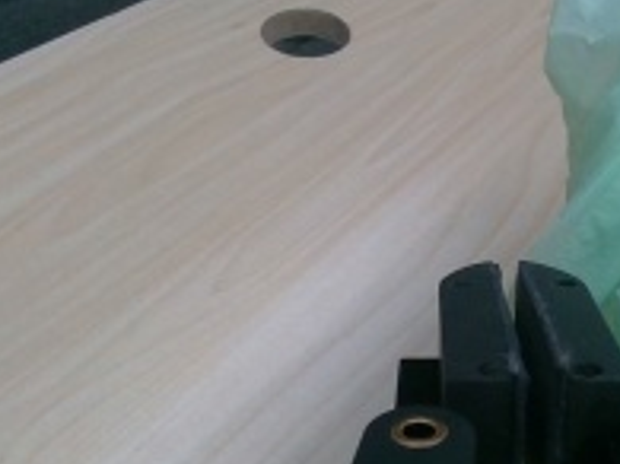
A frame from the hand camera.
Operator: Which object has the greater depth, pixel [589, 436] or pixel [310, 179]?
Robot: pixel [310, 179]
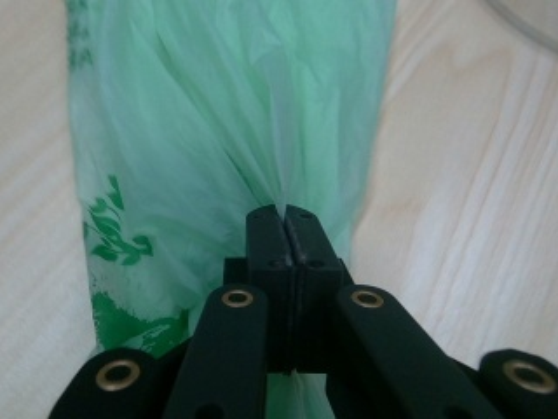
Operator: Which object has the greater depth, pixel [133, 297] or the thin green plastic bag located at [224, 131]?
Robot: the thin green plastic bag located at [224, 131]
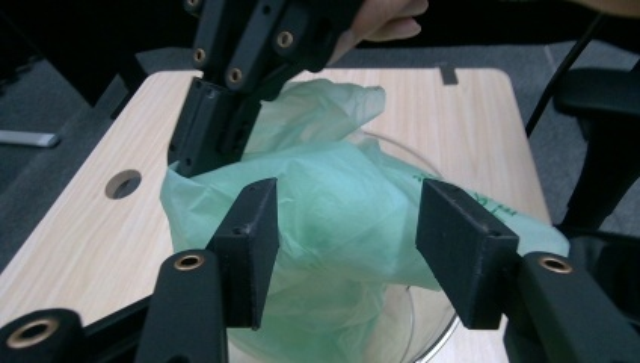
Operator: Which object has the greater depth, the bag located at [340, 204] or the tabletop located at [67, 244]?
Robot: the tabletop
